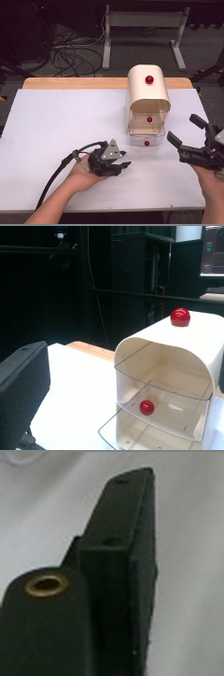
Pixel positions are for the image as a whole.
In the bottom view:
Please report the distance between the lens and the point at <116, 604>. Use a full sentence. The depth of the point at <116, 604> is 82 mm.
Nearer to camera: the point at <18, 634>, or the point at <191, 519>? Use a full sentence. Of the point at <18, 634> and the point at <191, 519>, nearest the camera position is the point at <18, 634>.
How far is it from the point at <191, 519> over to the point at <69, 604>? Use a full sentence. A straight line from the point at <191, 519> to the point at <69, 604> would be 100 mm long.
